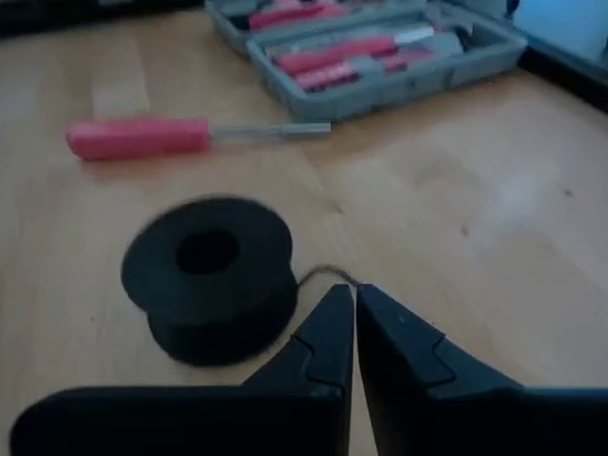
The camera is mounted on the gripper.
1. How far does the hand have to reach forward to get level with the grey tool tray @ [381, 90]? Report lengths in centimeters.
20.5cm
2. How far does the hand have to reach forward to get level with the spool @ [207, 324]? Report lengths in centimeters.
2.9cm
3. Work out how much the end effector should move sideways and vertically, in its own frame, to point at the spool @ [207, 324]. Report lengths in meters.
left by 0.048m and down by 0.027m
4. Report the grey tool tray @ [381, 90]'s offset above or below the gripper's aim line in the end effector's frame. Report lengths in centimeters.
up by 4.6cm
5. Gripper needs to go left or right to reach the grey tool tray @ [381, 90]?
right
